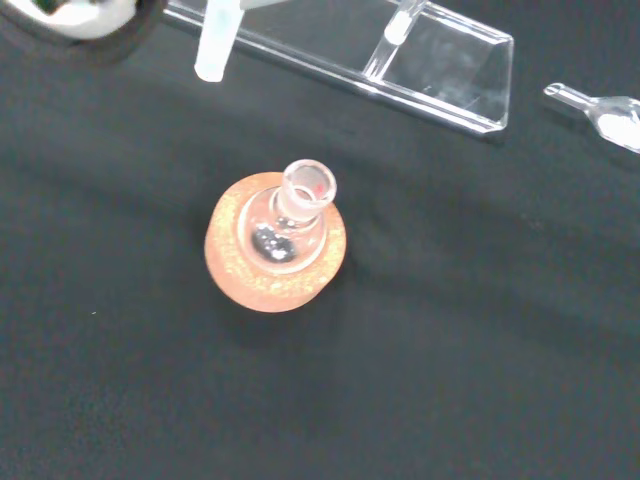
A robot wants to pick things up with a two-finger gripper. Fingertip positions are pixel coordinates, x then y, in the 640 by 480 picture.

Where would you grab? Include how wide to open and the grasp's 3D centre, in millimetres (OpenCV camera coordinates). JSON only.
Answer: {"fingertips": [[238, 165], [360, 233]], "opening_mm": 73, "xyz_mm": [-12, -22, 321]}

